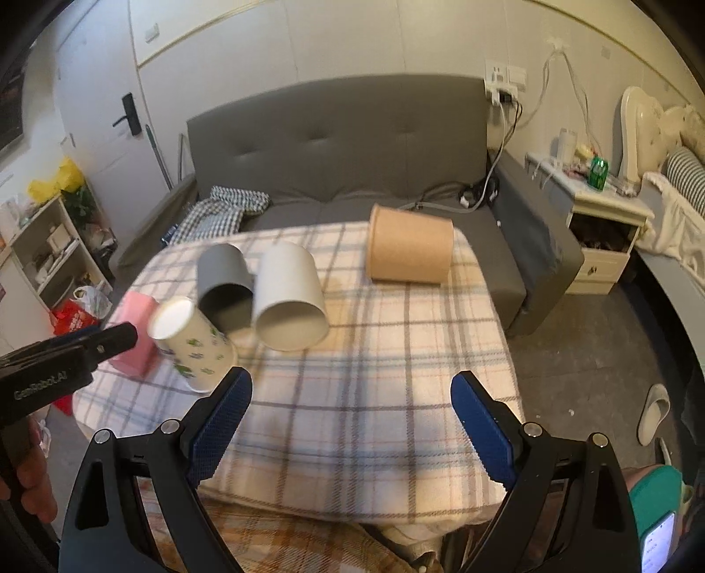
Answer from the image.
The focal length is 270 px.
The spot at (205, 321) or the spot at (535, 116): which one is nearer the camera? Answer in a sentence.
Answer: The spot at (205, 321) is nearer the lens.
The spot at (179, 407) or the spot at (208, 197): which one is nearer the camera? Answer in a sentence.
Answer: The spot at (179, 407) is nearer the lens.
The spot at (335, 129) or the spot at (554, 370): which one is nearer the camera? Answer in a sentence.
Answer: The spot at (554, 370) is nearer the lens.
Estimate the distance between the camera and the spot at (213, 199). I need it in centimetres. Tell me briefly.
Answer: 90.3 centimeters, roughly.
